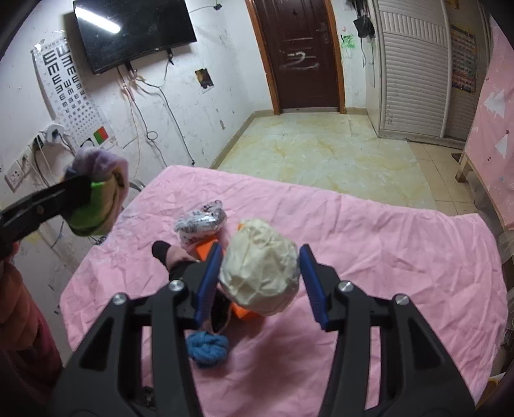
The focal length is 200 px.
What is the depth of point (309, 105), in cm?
221.4
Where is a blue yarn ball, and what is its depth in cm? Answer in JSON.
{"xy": [207, 347], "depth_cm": 11.7}
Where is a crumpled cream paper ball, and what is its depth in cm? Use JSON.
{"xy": [260, 282], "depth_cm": 9.2}
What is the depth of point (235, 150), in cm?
193.7
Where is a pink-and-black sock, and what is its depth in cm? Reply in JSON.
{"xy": [173, 257], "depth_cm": 16.9}
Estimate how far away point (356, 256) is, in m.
0.168
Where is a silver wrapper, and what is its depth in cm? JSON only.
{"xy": [200, 221], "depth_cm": 19.1}
